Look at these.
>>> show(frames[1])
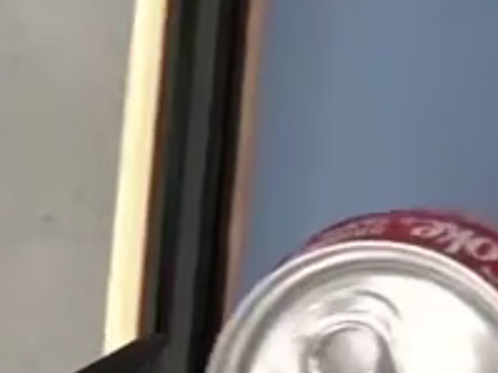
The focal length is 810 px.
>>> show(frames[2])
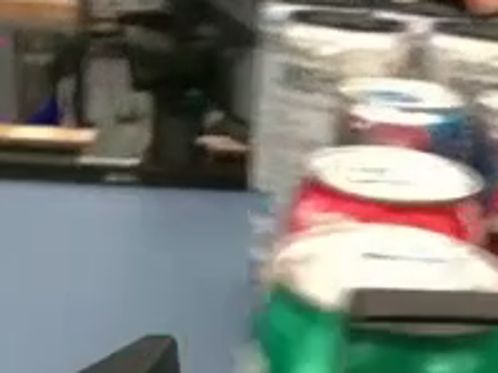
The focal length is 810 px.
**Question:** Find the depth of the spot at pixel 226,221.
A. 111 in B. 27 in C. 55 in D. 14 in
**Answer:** B.

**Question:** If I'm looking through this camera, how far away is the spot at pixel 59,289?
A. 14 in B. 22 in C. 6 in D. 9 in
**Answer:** B.

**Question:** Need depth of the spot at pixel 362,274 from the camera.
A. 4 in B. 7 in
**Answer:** B.

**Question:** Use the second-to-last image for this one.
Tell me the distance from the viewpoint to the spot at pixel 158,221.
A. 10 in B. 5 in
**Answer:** A.

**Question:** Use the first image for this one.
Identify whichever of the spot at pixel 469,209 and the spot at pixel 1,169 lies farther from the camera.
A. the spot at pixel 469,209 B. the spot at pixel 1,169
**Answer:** B.

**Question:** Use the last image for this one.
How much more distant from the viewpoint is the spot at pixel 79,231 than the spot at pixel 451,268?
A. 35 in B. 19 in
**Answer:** B.

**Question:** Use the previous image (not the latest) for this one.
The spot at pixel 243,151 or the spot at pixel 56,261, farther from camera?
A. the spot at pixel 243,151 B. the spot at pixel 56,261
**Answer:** B.

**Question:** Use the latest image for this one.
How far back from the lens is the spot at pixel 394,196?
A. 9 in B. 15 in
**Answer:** A.

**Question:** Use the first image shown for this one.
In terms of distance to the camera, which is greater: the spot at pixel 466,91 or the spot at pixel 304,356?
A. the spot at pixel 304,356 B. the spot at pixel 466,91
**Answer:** B.

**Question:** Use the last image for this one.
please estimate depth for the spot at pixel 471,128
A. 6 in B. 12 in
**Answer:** B.

